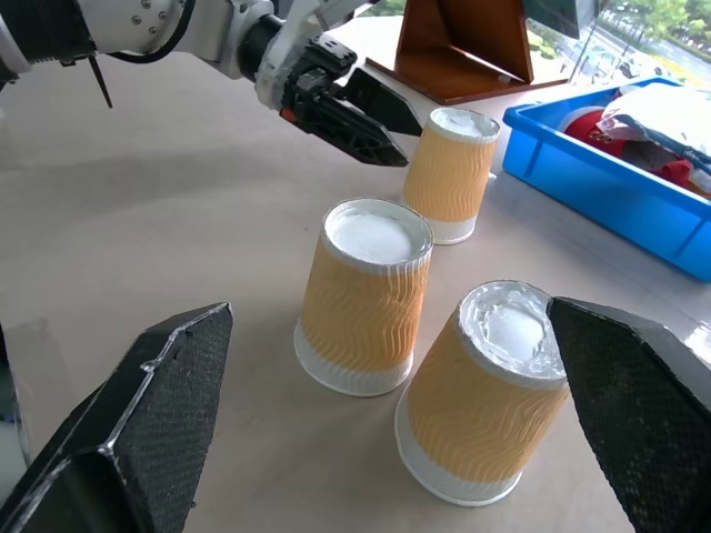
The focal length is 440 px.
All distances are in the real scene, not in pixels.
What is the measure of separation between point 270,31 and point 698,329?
37.5 cm

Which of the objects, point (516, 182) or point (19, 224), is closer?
point (19, 224)

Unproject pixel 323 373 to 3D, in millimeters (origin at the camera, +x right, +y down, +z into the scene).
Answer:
(-13, 57, 237)

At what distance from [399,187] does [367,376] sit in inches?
8.64

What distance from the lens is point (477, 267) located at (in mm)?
332

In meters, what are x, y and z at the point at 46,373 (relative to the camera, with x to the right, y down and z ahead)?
(-0.151, 0.053, 0.220)

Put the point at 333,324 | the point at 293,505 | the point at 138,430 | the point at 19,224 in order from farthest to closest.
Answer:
the point at 19,224, the point at 333,324, the point at 293,505, the point at 138,430

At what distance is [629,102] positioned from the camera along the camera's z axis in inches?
16.85

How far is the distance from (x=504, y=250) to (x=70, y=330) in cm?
30.7

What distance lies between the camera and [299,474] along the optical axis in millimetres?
201

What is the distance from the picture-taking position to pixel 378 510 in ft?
0.638

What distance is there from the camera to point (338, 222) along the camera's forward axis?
211mm

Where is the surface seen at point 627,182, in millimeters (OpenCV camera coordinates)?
(236, -72, 367)

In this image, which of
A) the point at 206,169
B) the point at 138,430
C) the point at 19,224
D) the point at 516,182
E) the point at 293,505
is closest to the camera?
the point at 138,430

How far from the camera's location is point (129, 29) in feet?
0.900

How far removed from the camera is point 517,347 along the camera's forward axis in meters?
0.173

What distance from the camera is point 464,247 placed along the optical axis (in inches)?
13.72

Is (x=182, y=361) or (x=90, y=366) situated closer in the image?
(x=182, y=361)

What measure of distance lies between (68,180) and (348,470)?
0.994 feet

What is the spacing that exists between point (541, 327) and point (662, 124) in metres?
0.331

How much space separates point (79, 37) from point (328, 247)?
0.208m

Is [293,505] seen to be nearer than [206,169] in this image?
Yes

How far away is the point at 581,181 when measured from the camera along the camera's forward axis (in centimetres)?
40.0
